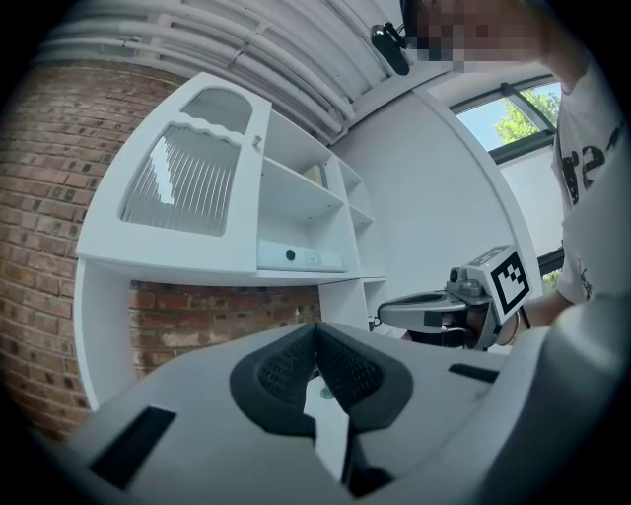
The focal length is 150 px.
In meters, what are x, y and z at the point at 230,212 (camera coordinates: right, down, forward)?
(-0.160, -0.069, 0.255)

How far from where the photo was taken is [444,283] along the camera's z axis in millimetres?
698

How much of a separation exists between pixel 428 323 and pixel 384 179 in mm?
1168

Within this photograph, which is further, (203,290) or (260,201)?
(260,201)

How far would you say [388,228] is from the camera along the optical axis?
982 mm

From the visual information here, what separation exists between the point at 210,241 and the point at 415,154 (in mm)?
1315

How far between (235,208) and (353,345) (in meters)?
0.291

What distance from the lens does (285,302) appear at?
0.682 m

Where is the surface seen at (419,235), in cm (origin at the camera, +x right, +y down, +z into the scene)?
(66.7, -8.9, 83.3)

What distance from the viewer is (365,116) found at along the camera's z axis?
46.88 inches

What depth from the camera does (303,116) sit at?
1022 mm

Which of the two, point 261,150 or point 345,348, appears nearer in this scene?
point 345,348

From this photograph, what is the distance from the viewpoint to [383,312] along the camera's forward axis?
0.181 meters

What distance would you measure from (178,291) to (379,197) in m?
1.281

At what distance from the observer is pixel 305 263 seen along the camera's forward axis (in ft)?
1.244

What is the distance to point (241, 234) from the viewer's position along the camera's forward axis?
26.0cm

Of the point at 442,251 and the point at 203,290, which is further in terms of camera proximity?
the point at 442,251

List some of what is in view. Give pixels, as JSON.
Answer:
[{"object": "door", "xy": [187, 182]}]
